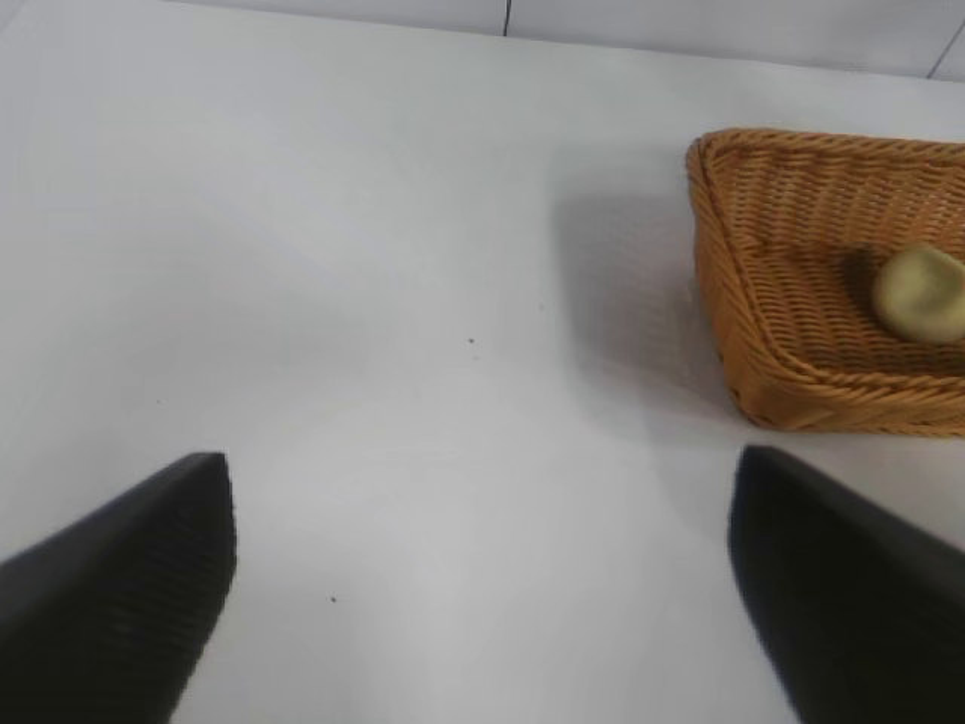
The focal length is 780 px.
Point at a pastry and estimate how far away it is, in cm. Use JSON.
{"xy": [920, 293], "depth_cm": 45.9}
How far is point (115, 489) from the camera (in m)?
0.377
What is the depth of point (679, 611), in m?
0.371
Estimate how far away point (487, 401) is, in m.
0.432
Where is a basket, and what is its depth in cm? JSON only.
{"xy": [756, 228], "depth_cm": 51.3}
